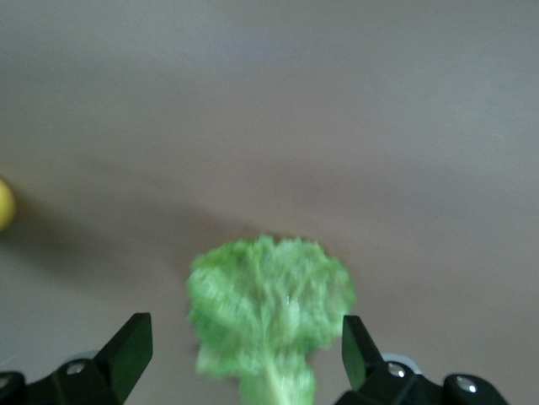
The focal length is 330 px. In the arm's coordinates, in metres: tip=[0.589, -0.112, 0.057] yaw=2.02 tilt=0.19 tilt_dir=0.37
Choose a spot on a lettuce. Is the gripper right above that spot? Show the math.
Lettuce: at (270, 299)
Where the gripper would land: (255, 270)
Error right in the image: about 0.010 m
Error up in the image: about -0.020 m
Image right, in the arm's axes = (cos(yaw), sin(yaw)) = (cos(2.02), sin(2.02)) = (-0.434, 0.901)
Image up, in the arm's axes = (-sin(yaw), cos(yaw)) = (-0.901, -0.434)
Move = error right * image right + error up * image up = 0.010 * (-0.434, 0.901) + (-0.020) * (-0.901, -0.434) = (0.014, 0.018) m
Goal = tip + move = (0.589, -0.112) + (0.014, 0.018) = (0.603, -0.094) m
Distance to move = sqrt(0.014^2 + 0.018^2) = 0.023 m
Lined up (within 0.02 m)? 0.023 >= 0.02, so no
